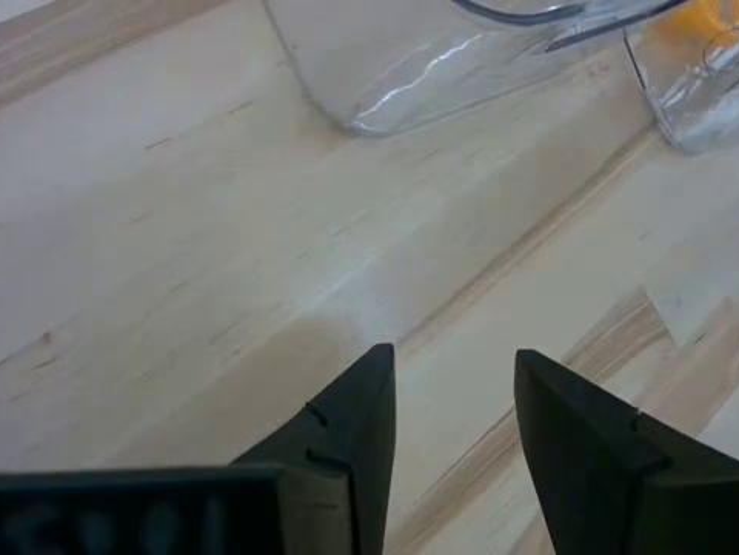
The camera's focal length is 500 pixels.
At what distance from the camera does the point at (407, 390) appear?
19.9 cm or so.
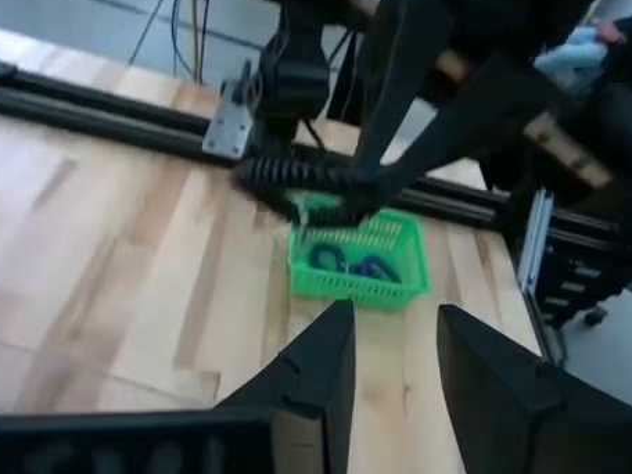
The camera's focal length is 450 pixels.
At what distance from the camera does the point at (373, 246) appear?
55.5 cm or so.
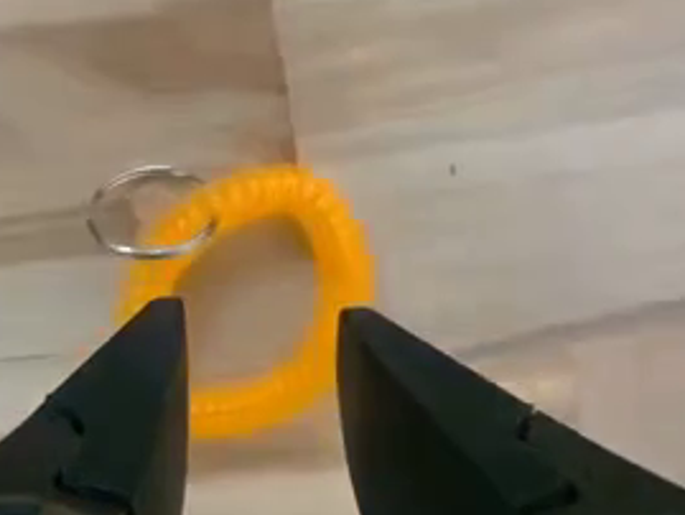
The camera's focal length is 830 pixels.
At what distance from the camera does the point at (597, 103) appear?
17.1 cm or so.
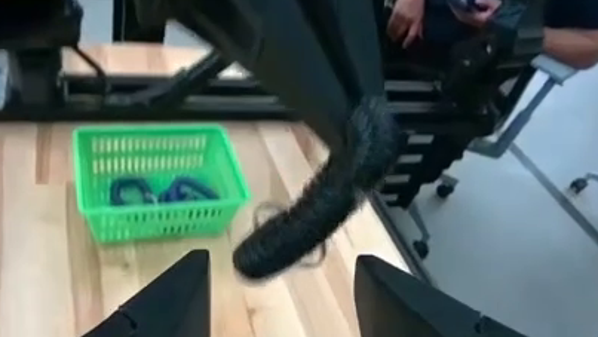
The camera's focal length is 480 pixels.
At what distance from the camera does the point at (39, 303) appear?
36.3 cm or so.
